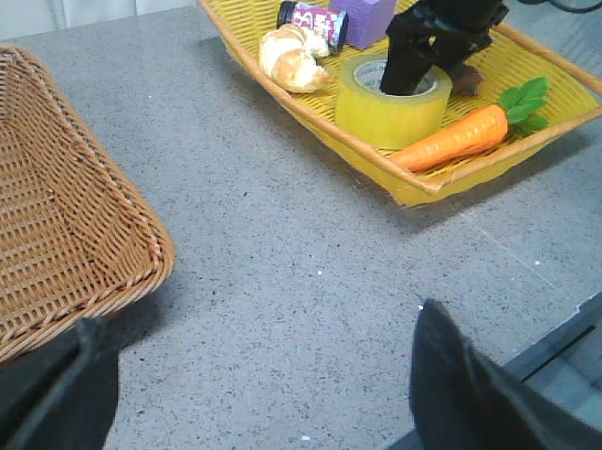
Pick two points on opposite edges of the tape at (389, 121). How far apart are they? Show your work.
Actual span ≈ 10.3 cm
Edge pixels: (338, 90), (442, 115)
Span in pixels = √((442 − 338)² + (115 − 90)²) = 107 px
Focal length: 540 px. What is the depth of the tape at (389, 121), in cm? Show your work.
Depth = focal length × actual span ÷ span in pixels = 540 × 10.3 ÷ 107 = 52.0 cm
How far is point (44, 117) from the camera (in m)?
0.46
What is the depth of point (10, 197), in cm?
44.2
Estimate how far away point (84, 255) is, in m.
0.41
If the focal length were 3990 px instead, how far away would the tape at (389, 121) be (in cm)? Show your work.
Depth = focal length × actual span ÷ span in pixels = 3990 × 10.3 ÷ 107 = 384.1 cm
